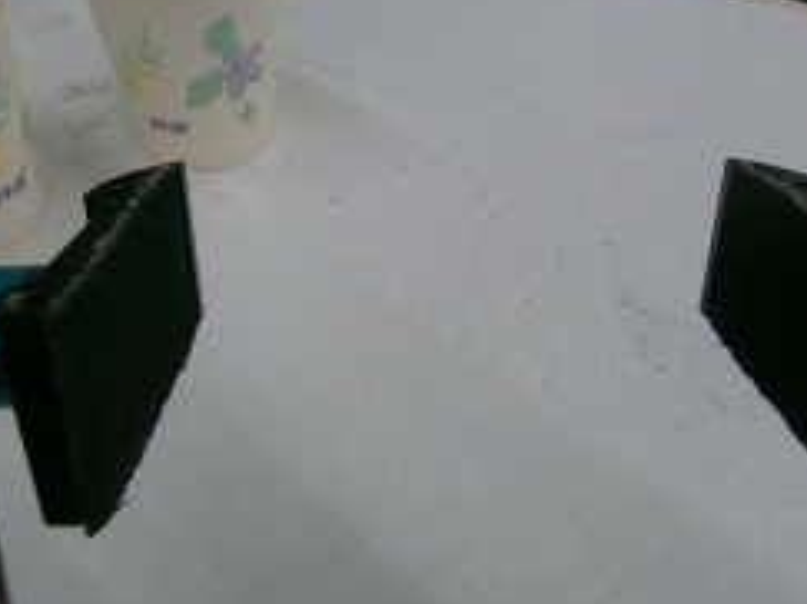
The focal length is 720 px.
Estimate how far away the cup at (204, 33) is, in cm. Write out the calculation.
Actual size: about 5.8 cm
Edge pixels: (99, 28), (275, 37)
Size in pixels = sqrt((275 - 99)^2 + (37 - 28)^2) = 176 px
Depth = focal length * actual size / size in pixels = 720 * 5.8 / 176 = 23.7 cm
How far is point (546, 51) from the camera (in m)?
0.363
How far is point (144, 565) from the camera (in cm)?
16.4
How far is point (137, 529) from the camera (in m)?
0.170
